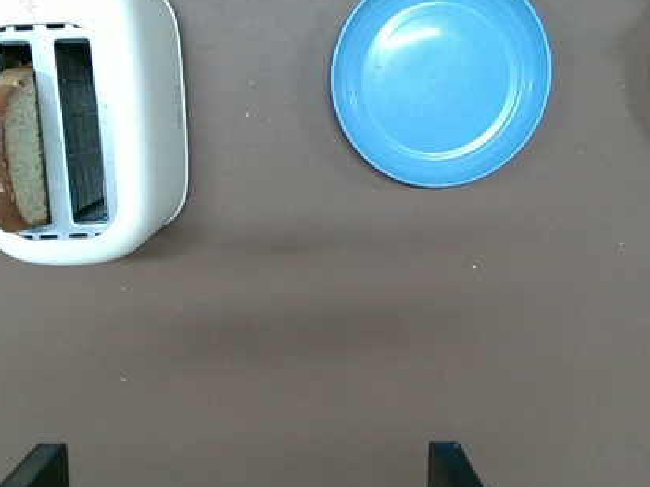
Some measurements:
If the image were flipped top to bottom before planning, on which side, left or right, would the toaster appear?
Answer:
left
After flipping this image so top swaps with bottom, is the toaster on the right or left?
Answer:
left
